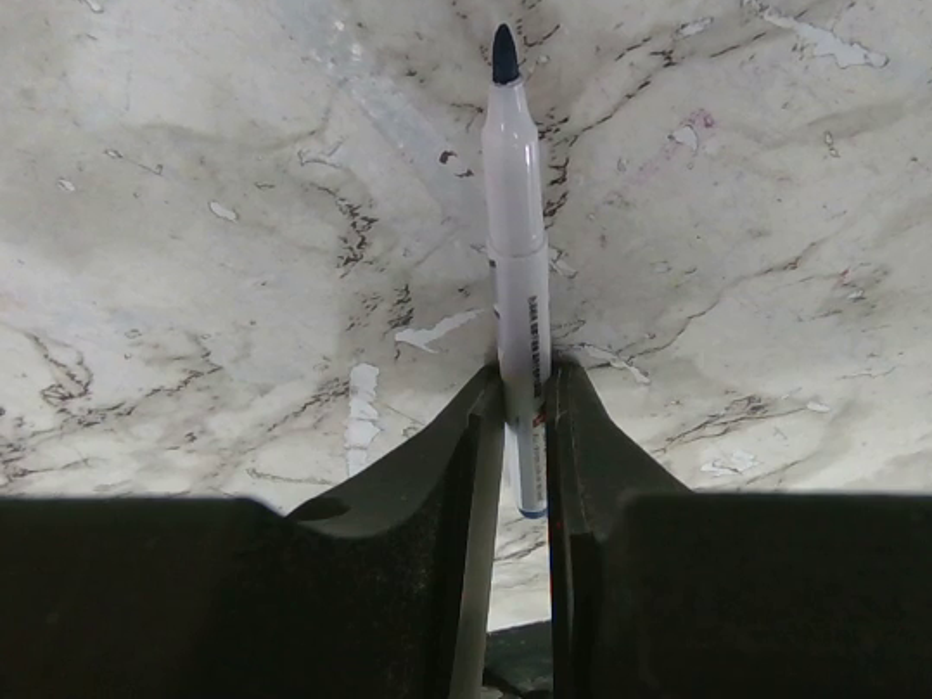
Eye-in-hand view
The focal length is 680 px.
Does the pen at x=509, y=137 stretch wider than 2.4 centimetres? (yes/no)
No

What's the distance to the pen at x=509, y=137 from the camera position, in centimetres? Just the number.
9.9

